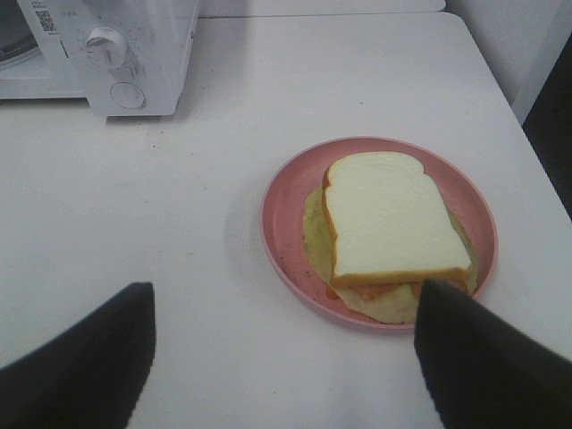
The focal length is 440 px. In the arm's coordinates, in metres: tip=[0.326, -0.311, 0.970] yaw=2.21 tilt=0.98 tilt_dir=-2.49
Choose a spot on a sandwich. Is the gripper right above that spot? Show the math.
Sandwich: at (390, 220)
Spot straight below the gripper: below the image
Gap right in the image ≈ 0.092 m
Gap up in the image ≈ 0.155 m
Image right, in the arm's axes = (cos(yaw), sin(yaw)) = (cos(2.21), sin(2.21)) = (-0.597, 0.803)
Image up, in the arm's axes = (-sin(yaw), cos(yaw)) = (-0.803, -0.597)
Move = gap right · image right + gap up · image up = 0.092 · (-0.597, 0.803) + 0.155 · (-0.803, -0.597) = (-0.179, -0.019) m
New position = tip + move = (0.326, -0.311) + (-0.179, -0.019) = (0.147, -0.330) m
Distance to move = √((-0.179)² + (-0.019)²) = 0.180 m
Lined up (within 0.02 m)? 0.180 ≥ 0.02, so no
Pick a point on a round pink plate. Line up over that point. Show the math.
Round pink plate: at (271, 214)
Spot straight below the gripper: below the image
Gap right in the image ≈ -0.010 m
Gap up in the image ≈ 0.189 m
Image right, in the arm's axes = (cos(yaw), sin(yaw)) = (cos(2.21), sin(2.21)) = (-0.597, 0.803)
Image up, in the arm's axes = (-sin(yaw), cos(yaw)) = (-0.803, -0.597)
Move = gap right · image right + gap up · image up = -0.010 · (-0.597, 0.803) + 0.189 · (-0.803, -0.597) = (-0.146, -0.121) m
New position = tip + move = (0.326, -0.311) + (-0.146, -0.121) = (0.180, -0.432) m
Distance to move = √((-0.146)² + (-0.121)²) = 0.190 m
Lined up before the move (within 0.02 m)? 0.190 ≥ 0.02, so no
